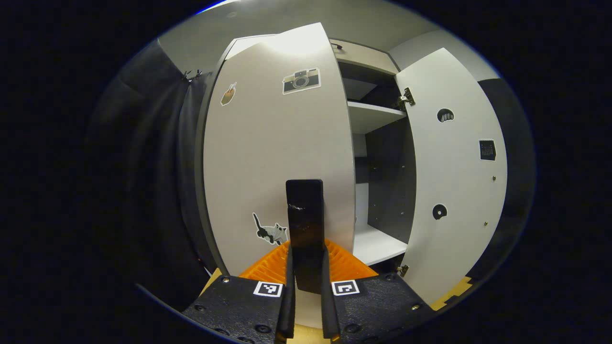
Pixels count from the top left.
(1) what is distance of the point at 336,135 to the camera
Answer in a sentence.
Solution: Relative to the camera, the point at 336,135 sits at a depth of 0.130 m.
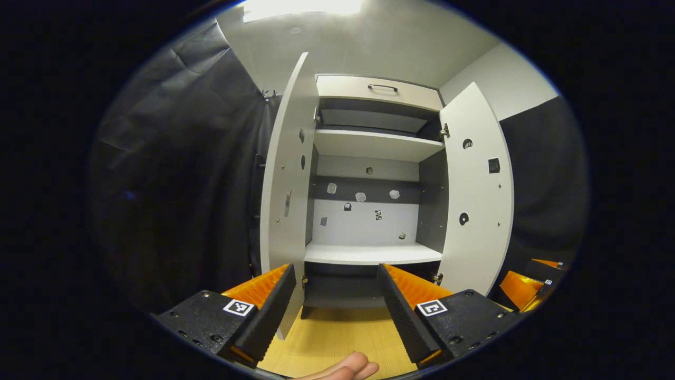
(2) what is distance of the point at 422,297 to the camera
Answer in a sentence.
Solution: Relative to the camera, the point at 422,297 sits at a depth of 0.073 m.
